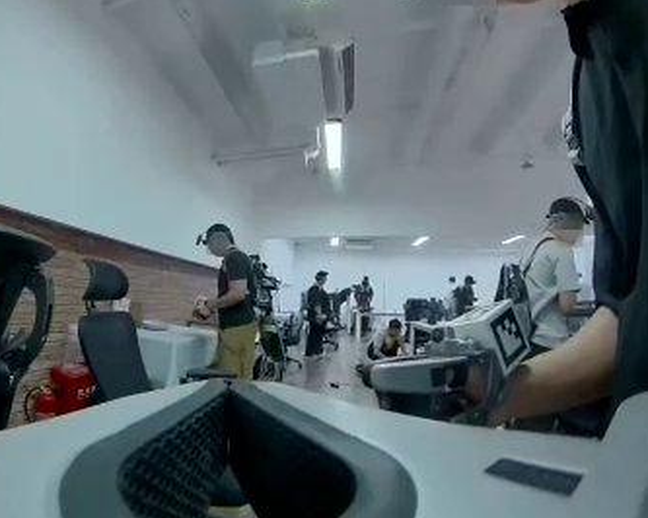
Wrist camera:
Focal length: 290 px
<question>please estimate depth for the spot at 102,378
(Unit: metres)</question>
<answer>0.749 m</answer>
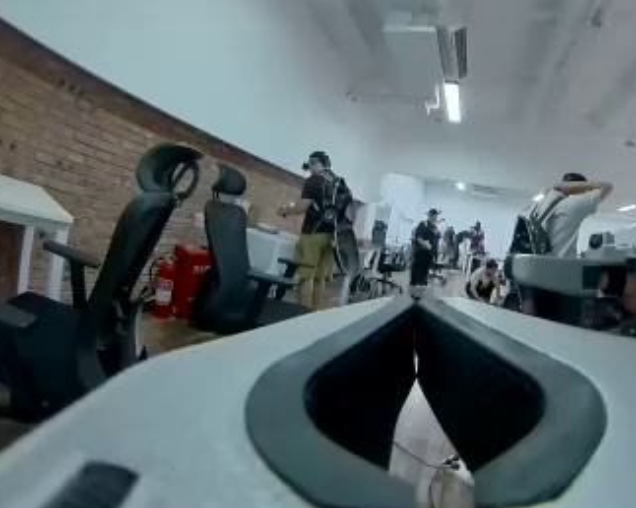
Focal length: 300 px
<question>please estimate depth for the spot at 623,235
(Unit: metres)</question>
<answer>0.196 m</answer>
